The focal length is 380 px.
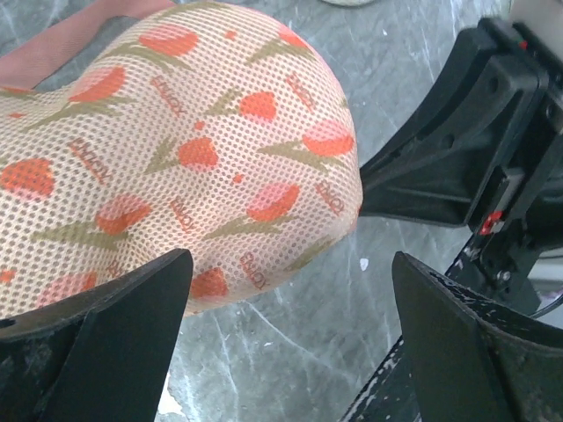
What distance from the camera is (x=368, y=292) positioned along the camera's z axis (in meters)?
0.316

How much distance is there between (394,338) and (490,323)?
0.268m

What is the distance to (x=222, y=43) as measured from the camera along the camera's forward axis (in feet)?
0.668

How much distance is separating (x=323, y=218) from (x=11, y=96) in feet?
0.533

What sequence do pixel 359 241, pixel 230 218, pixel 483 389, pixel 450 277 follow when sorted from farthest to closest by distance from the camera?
pixel 450 277 → pixel 359 241 → pixel 230 218 → pixel 483 389

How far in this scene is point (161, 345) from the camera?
12.0 cm

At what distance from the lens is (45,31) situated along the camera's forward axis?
23.8cm

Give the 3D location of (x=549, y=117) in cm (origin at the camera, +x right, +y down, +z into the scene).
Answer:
(11.4, -4.0, 15.3)

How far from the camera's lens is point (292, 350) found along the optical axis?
28.3 cm

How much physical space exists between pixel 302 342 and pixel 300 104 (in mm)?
178

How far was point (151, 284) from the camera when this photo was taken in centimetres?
11.3

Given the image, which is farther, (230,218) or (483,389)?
(230,218)

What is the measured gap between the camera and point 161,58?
19.4cm

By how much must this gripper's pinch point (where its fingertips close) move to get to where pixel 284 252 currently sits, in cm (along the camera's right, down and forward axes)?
(-0.2, 0.3, 4.2)

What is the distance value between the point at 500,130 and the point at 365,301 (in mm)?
186

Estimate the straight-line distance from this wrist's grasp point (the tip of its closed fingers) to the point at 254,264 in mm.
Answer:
45

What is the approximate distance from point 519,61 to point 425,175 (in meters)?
0.071

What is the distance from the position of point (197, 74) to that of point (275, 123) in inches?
1.85

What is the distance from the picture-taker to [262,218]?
193mm

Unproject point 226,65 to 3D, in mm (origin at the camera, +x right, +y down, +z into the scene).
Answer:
(-29, -77, 202)

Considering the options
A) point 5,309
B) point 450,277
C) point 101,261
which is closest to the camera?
point 5,309

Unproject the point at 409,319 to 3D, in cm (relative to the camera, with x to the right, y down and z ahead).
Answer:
(4.2, 3.5, 12.1)

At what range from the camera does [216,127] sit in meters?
0.198

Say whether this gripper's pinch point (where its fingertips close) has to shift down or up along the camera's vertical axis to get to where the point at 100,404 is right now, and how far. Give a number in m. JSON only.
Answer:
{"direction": "down", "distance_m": 0.025}

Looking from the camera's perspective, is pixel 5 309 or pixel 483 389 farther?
pixel 5 309

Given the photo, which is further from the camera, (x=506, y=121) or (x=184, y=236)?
(x=184, y=236)

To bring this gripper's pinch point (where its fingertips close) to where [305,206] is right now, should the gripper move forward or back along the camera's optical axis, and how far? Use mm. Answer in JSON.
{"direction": "forward", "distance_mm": 41}
